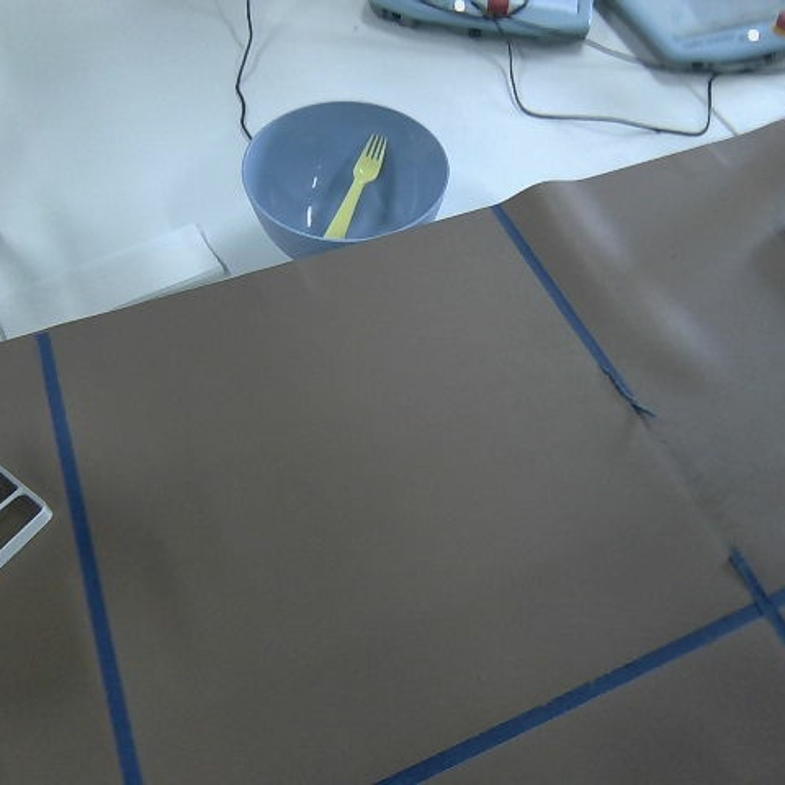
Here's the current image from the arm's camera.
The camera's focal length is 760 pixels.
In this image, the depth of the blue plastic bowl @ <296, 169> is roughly 76.4 cm.
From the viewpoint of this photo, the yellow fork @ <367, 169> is 77.9 cm away.
